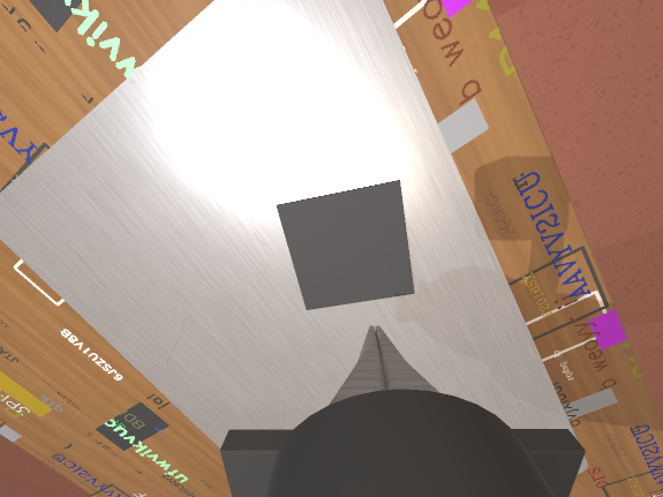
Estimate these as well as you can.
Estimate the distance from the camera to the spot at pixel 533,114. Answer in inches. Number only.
6.7
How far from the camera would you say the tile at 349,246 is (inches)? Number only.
8.1
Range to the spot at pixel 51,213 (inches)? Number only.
8.8
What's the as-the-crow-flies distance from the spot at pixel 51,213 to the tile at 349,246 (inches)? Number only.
9.7
